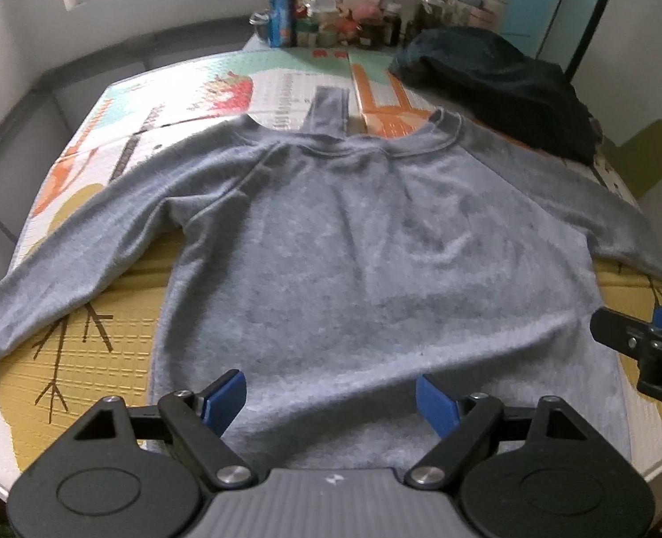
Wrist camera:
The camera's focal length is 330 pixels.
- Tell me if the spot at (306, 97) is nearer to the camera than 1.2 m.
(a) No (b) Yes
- b
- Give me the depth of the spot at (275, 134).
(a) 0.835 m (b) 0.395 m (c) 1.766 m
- b
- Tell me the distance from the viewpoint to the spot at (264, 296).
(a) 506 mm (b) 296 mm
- b
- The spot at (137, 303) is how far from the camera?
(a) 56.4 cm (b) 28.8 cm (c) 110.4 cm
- b
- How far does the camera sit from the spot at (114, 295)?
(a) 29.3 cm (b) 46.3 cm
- a
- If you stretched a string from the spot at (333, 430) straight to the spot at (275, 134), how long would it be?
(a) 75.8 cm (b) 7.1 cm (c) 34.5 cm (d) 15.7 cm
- c
